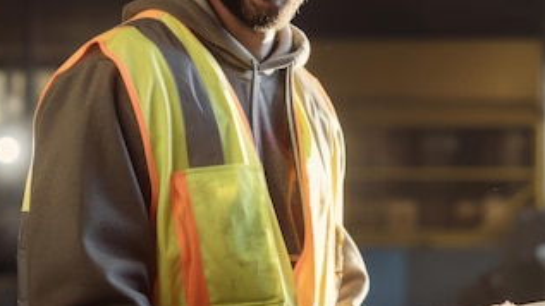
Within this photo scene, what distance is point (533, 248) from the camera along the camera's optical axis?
811 cm

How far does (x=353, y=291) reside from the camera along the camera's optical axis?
287cm

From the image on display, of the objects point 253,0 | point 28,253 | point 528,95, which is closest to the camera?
point 28,253

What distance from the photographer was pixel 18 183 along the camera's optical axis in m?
16.1

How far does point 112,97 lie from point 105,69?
0.20 feet

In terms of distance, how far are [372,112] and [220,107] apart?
13475mm

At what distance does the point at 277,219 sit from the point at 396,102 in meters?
13.4

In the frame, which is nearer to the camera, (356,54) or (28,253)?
(28,253)

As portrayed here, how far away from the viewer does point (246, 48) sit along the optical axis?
267 centimetres

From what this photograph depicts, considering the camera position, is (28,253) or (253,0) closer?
(28,253)

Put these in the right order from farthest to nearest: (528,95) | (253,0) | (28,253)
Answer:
(528,95) → (253,0) → (28,253)

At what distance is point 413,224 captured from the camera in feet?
52.4

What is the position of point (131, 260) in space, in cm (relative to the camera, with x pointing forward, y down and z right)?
(221, 20, -26)

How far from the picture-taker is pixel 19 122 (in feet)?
55.6

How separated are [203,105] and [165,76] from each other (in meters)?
0.10

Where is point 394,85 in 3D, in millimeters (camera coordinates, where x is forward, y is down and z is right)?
(15902, -902, 1623)

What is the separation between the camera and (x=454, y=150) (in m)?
16.1

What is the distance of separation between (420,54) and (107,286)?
14.0m

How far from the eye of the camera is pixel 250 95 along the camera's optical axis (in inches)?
102

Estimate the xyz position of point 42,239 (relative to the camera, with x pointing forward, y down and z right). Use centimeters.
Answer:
(218, 16, -42)

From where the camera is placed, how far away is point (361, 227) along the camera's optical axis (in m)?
16.0

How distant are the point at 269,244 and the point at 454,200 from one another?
14.0 metres

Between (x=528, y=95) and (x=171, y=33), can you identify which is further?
(x=528, y=95)
